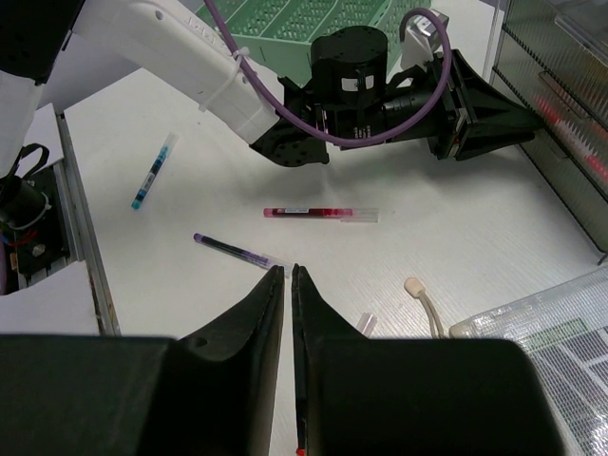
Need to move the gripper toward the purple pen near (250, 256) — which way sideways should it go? left
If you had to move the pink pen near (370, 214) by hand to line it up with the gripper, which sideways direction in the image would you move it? left
